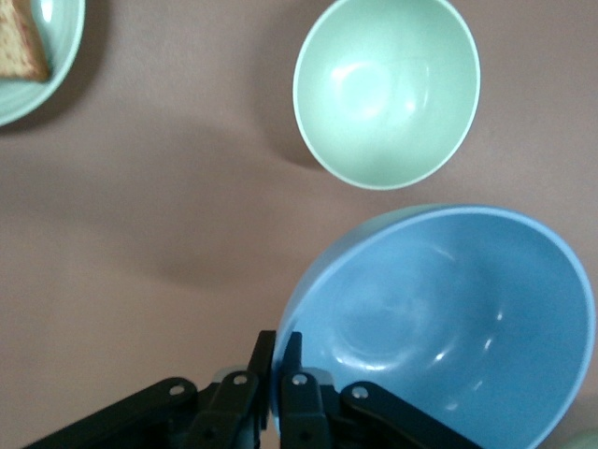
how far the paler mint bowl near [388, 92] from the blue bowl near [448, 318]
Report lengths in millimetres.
about 189mm
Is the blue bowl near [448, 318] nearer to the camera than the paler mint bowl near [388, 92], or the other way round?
the blue bowl
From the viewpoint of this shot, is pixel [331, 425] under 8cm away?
no
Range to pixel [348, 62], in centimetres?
about 28.1cm
